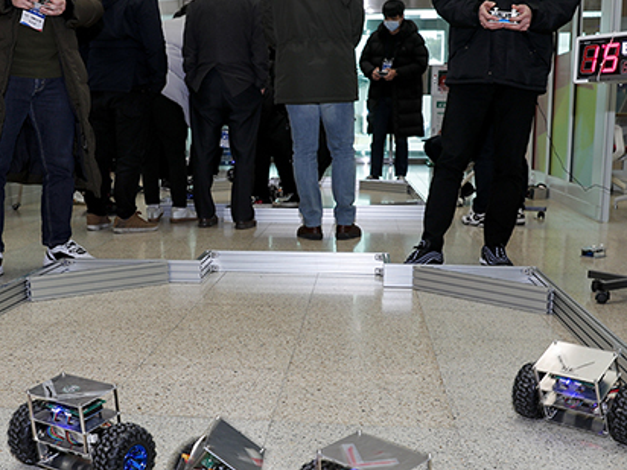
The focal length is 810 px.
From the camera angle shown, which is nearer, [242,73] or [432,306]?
[432,306]

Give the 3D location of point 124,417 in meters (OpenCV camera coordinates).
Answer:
(-0.42, 0.41, 1.79)

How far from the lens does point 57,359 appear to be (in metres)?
2.22

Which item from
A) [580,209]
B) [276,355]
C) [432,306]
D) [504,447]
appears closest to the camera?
[504,447]

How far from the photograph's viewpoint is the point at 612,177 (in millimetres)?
5345

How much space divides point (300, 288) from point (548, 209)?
339 cm

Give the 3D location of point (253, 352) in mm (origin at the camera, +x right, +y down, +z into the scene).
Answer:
(-174, 338, 2319)

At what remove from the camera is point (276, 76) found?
4216 mm

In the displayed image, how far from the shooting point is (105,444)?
1.37m

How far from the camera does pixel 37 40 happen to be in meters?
3.11

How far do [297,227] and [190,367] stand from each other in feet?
9.54

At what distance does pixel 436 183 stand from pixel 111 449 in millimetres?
2176

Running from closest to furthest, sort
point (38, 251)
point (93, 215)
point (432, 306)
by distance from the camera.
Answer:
point (432, 306)
point (38, 251)
point (93, 215)

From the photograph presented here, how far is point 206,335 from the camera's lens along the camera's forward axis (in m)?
2.50

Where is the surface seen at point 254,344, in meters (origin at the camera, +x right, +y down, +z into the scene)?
(-0.18, 0.33, 2.40)

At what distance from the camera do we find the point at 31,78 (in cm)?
311

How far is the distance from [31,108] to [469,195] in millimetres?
3738

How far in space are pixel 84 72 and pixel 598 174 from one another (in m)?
3.57

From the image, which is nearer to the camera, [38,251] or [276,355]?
[276,355]

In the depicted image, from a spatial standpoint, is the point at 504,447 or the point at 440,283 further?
the point at 440,283

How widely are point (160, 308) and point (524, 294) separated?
4.24ft

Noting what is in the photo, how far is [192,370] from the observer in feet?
7.02

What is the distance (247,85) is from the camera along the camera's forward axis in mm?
4527
